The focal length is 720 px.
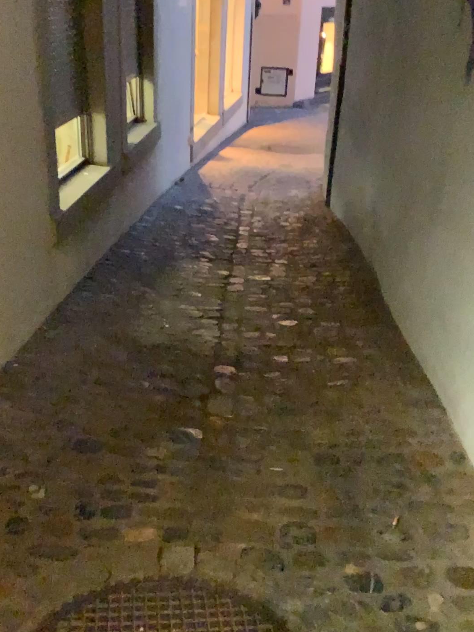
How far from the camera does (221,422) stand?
102 inches

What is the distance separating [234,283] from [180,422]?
1.51 metres

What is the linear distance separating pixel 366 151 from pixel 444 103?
1640mm

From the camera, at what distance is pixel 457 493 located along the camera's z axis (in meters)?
2.23

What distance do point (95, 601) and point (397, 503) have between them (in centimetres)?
93

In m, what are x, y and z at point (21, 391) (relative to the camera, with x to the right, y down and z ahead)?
(-0.81, 0.28, 2.67)

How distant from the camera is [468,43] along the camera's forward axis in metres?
2.60

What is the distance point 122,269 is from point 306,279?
1041mm

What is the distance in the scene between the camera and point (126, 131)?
4.61 meters

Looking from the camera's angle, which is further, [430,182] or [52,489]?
[430,182]

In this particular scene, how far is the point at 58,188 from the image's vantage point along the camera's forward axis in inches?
136

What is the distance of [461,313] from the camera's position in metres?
2.55

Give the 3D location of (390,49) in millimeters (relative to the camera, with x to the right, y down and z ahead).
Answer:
(867, -1503, 4008)

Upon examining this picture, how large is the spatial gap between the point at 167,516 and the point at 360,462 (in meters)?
0.68

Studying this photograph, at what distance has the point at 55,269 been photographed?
342 centimetres

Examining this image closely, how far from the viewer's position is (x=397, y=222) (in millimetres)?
3600

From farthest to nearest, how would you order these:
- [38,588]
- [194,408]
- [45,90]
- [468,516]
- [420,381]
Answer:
[45,90] → [420,381] → [194,408] → [468,516] → [38,588]

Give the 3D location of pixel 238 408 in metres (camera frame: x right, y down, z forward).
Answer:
(0.00, 0.34, 2.69)

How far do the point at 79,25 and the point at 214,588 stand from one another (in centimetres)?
297

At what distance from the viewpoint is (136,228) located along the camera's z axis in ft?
16.0

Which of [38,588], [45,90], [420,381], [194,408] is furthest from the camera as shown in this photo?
[45,90]

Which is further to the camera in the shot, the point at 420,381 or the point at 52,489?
the point at 420,381
